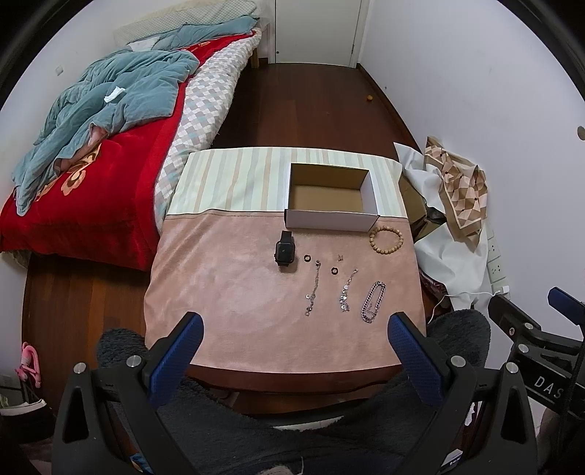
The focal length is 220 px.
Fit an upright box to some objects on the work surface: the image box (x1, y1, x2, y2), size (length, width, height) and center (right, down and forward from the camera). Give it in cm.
1. white cardboard box: [284, 163, 379, 232]; [18.6, 14.0, 7.2]; [8.1, -8.3, 45.6] cm

